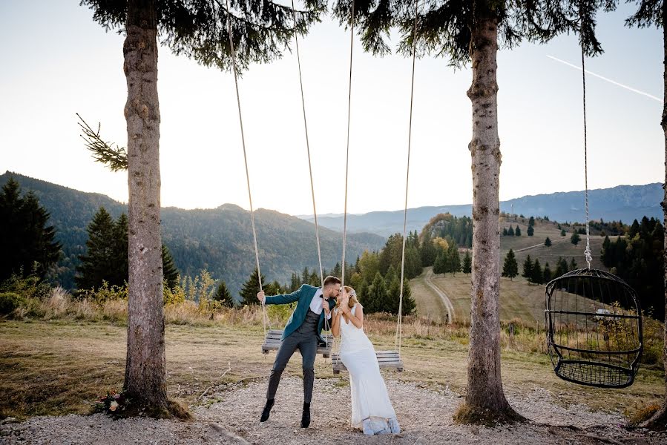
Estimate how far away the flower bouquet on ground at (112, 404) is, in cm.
428.1
